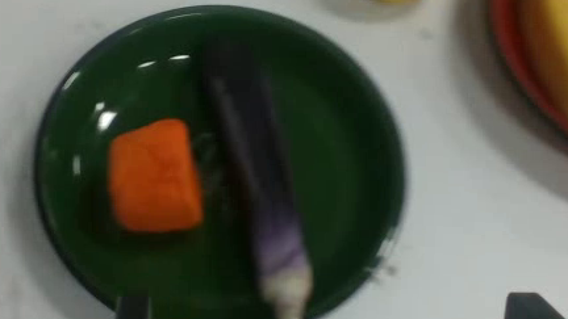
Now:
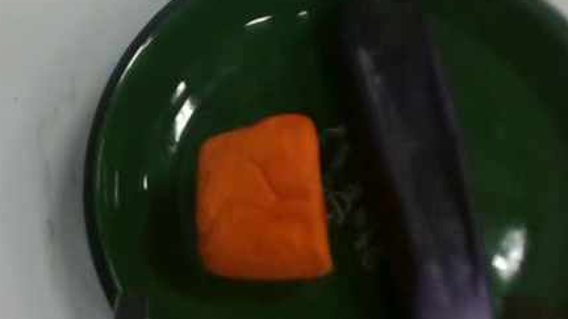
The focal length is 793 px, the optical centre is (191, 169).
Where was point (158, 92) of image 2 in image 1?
[82, 111]
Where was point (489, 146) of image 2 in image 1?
[304, 139]
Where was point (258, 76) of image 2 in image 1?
[150, 100]
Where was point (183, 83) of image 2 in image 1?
[99, 104]
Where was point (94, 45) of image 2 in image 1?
[35, 84]
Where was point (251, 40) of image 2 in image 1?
[145, 76]
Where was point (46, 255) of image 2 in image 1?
[7, 228]
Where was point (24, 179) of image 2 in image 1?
out of view
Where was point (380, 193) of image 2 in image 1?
[231, 169]
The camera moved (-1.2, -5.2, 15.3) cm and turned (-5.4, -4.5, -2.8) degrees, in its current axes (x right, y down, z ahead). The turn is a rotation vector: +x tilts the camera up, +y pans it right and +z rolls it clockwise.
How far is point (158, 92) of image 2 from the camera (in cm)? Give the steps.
In image 1: (82, 111)
Lens distortion: small
With the camera's turn undone = (82, 111) rotated by (5.4, 4.5, 2.8) degrees = (149, 32)
Parallax in y = 32 - 92 = -60 px
Pixels from centre = 32 - 169 = -137 px
Depth = (focal length · move down - pixels from centre · move ahead) / parallax = (793 · (-5.2) - (-137) · 15.3) / (-60) = (-4123.6 - (-2096.1)) / (-60) = -2027.5 / (-60) = 33.8 cm
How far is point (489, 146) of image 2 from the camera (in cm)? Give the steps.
In image 1: (304, 139)
Lens distortion: small
With the camera's turn undone = (304, 139) rotated by (5.4, 4.5, 2.8) degrees = (373, 70)
Parallax in x = 373 - 489 = -116 px
Pixels from centre = 373 - 191 = 182 px
Depth = (focal length · move right - pixels from centre · move ahead) / parallax = (793 · (-1.2) - 182 · 15.3) / (-116) = (-951.6 - 2784.6) / (-116) = -3736.2 / (-116) = 32.2 cm
